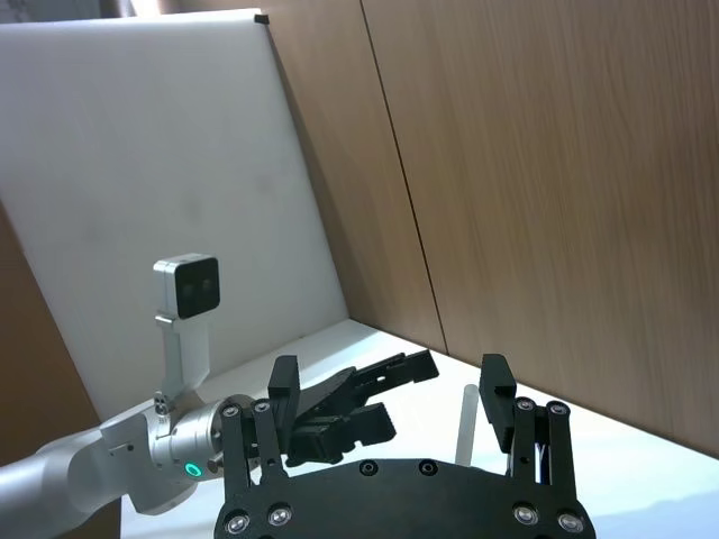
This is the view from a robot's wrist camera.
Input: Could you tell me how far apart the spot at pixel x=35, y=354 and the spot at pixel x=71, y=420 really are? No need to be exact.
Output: 0.14 m
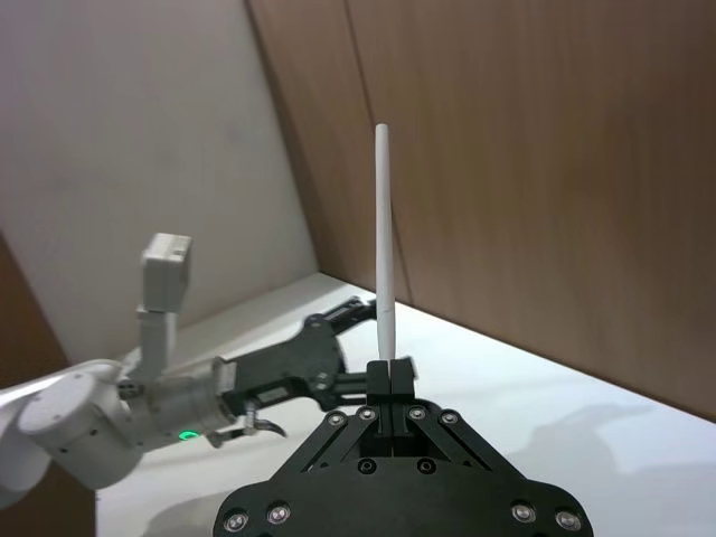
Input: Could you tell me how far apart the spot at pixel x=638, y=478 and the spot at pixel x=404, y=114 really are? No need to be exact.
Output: 0.48 m
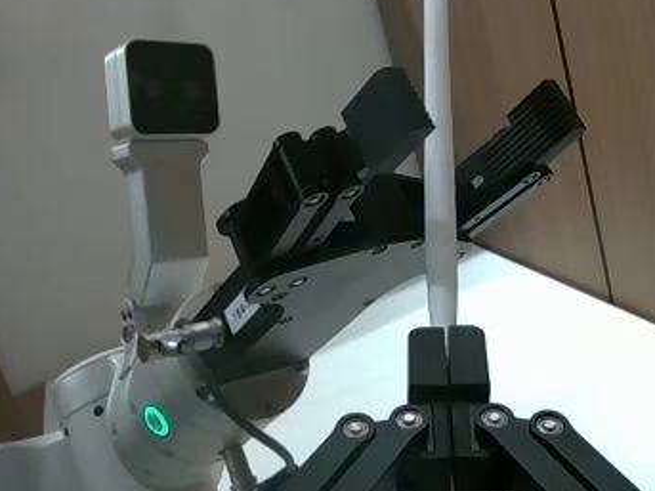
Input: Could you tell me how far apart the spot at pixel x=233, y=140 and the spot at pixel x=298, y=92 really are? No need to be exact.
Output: 0.10 m
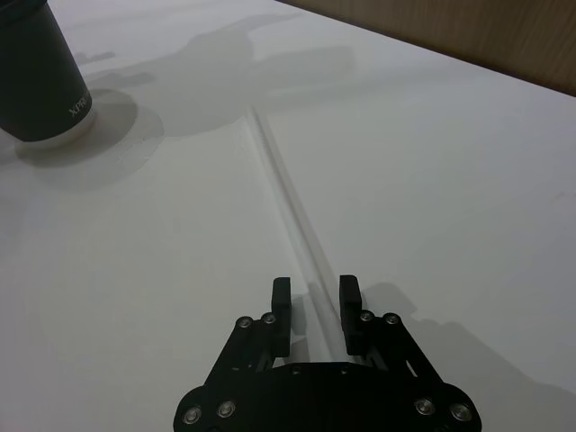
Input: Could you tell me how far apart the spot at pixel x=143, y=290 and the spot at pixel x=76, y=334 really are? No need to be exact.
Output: 0.04 m
